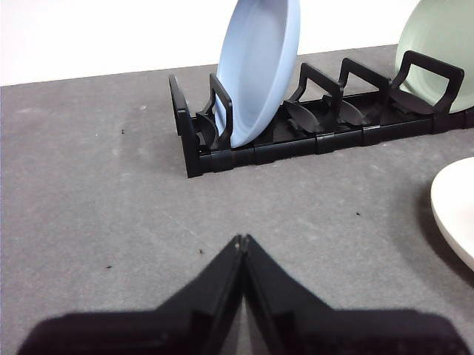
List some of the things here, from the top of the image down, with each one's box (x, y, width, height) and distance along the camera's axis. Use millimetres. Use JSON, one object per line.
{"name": "white plate", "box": [216, 0, 84, 147], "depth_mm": 401}
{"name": "white plate", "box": [395, 0, 79, 112], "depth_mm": 473}
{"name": "black dish rack", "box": [169, 51, 305, 127], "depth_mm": 449}
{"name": "white plate", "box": [431, 158, 43, 112], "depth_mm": 303}

